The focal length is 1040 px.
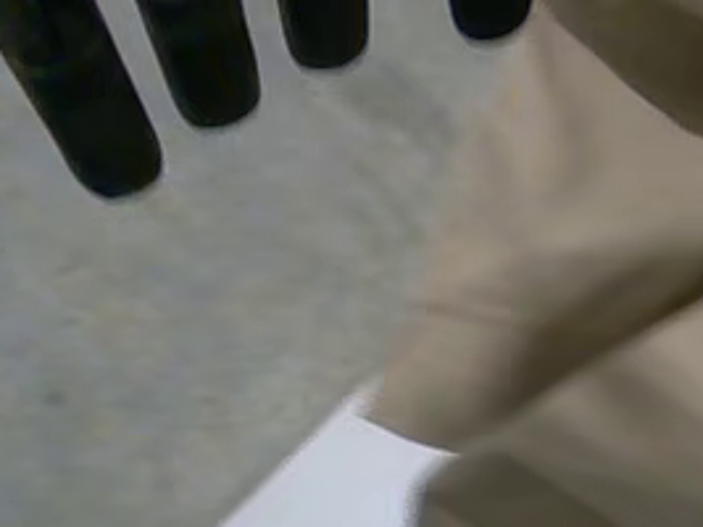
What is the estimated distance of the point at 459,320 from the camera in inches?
8.12

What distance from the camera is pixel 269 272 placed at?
55.6 centimetres

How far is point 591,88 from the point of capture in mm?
202

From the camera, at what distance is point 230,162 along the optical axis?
1.822ft

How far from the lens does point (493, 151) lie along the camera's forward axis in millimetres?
211

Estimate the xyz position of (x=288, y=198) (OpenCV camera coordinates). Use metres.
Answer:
(-0.032, -0.033, 0.565)

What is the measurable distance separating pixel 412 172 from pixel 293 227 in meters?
0.077

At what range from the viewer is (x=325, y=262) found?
56.8 cm

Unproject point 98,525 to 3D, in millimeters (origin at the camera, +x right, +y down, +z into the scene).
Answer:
(-121, 127, 509)

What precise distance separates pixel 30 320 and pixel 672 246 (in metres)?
0.390

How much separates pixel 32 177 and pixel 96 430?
0.122 m

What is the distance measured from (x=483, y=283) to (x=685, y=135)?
0.156 feet

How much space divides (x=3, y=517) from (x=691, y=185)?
0.404 meters

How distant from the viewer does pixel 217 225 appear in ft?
1.801

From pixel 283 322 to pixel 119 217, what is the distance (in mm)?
95

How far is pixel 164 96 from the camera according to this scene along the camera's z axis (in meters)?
0.544

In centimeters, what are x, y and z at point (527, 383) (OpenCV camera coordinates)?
(3.4, 2.3, 19.8)

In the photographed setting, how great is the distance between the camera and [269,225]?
1.832ft
